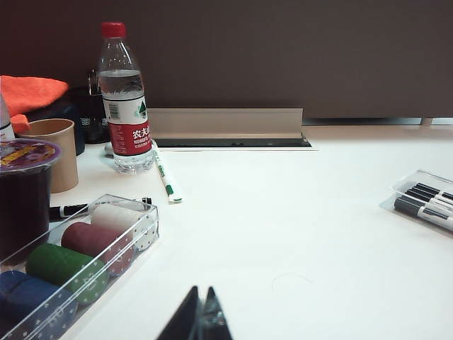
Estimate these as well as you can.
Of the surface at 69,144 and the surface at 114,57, the surface at 114,57 is higher.
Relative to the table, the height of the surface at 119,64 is 17.2 centimeters.
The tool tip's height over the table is 16.3 centimeters.
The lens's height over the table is 23.9 centimeters.
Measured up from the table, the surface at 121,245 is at 3.1 centimeters.
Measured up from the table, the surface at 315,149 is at 0.0 centimeters.
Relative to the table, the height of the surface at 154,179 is 0.0 centimeters.
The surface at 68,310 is 1.8 centimeters above the table.
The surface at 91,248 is 3.3 centimeters above the table.
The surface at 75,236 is 3.7 centimeters above the table.
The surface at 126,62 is 17.4 centimeters above the table.
